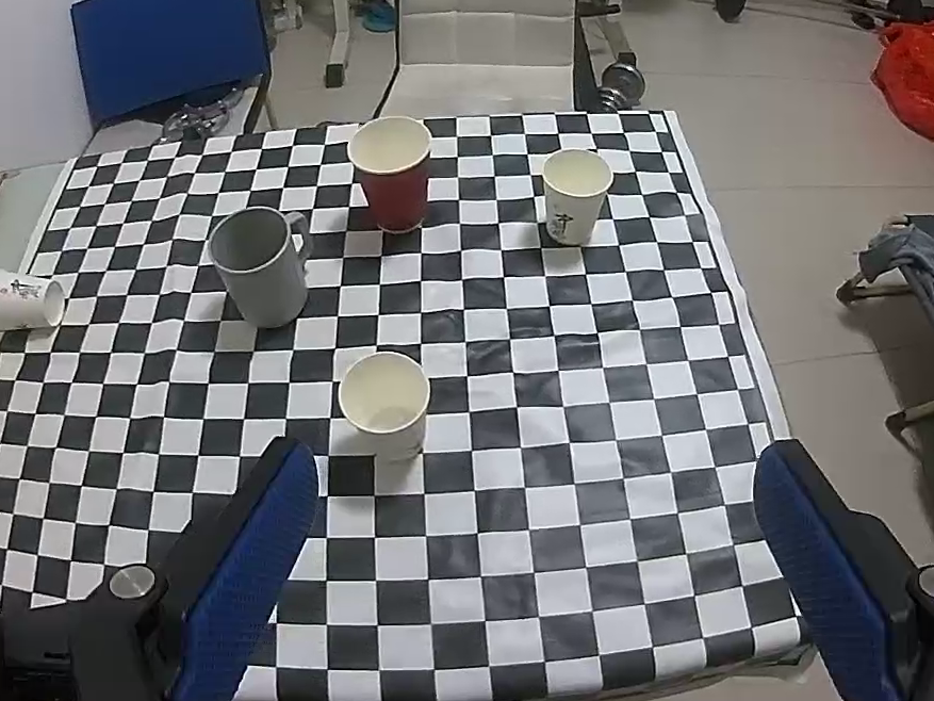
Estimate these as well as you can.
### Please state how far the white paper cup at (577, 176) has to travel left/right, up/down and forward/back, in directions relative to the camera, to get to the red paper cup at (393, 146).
196 millimetres to the left / 31 millimetres up / 19 millimetres back

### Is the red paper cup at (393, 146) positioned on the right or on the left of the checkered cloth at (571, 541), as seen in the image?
left

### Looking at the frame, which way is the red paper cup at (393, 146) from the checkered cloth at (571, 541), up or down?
up

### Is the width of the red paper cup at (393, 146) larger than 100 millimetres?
nope

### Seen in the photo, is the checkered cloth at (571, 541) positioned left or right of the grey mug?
right

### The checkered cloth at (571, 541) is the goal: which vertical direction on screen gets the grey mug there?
down

